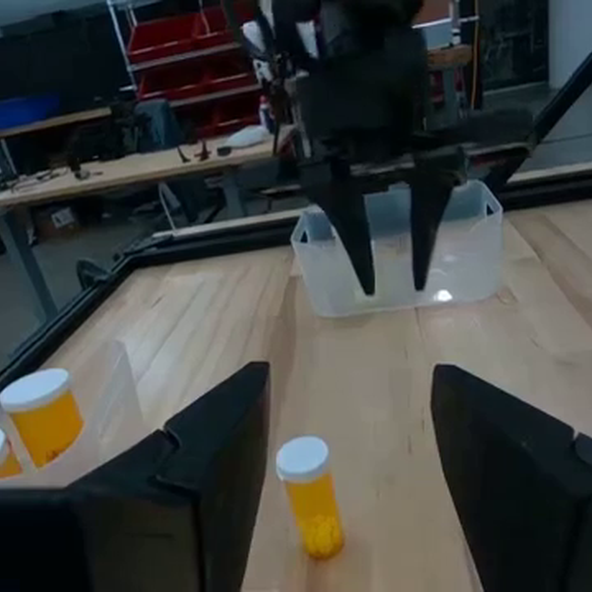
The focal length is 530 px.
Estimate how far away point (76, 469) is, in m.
0.278
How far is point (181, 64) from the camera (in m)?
3.382
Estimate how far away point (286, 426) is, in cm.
38.7
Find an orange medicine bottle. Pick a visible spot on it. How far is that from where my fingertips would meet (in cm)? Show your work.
Where the fingertips would meet: at (362, 394), depth ≈ 11.0 cm
Orange medicine bottle: at (303, 474), depth ≈ 25.5 cm
Ahead = object depth - fingertip depth = 25.5 - 11.0 = 14.5 cm
Right of the fingertips ≈ -1.5 cm
Down from the fingertips ≈ 6.4 cm
Total distance = √(ahead² + right² + down²) = √(14.5² + (-1.5)² + 6.4²) = 15.9 cm
